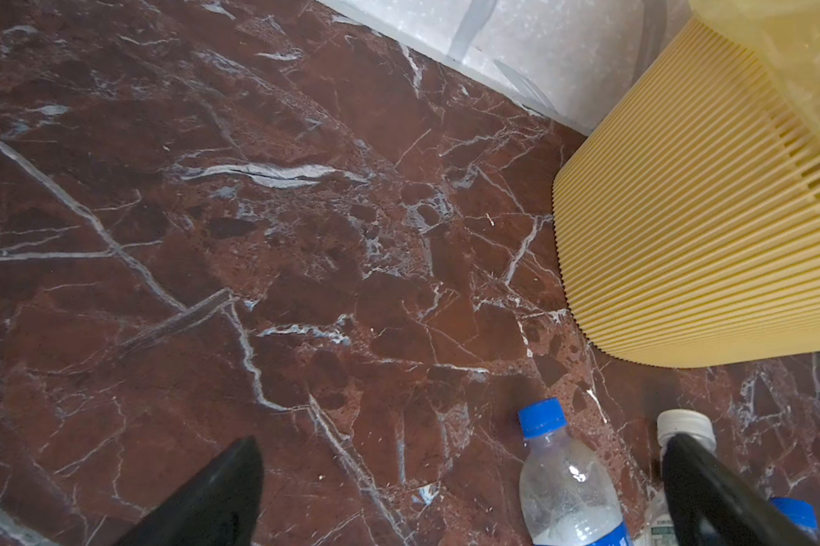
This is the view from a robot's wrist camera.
fingertip line-up move for the blue-label bottle:
65 mm to the right and 157 mm down
L/R offset from the fingertips to the bin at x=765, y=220:
161 mm to the right
gripper advance to level with the blue-label bottle:
87 mm
TCP to the bin along tool axis:
129 mm
